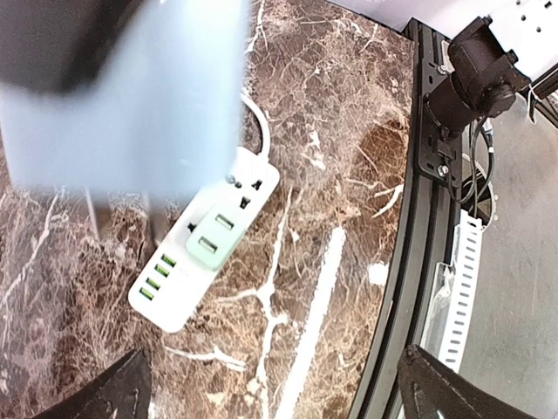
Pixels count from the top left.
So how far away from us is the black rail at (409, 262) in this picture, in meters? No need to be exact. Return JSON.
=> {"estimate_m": 0.28}
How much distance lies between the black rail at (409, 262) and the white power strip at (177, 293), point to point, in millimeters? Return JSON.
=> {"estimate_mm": 224}
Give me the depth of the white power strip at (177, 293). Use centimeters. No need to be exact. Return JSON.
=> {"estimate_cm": 21}
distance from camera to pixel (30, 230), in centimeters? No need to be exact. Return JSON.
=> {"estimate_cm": 23}
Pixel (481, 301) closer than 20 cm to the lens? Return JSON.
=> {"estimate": false}
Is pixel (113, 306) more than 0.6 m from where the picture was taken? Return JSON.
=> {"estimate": false}
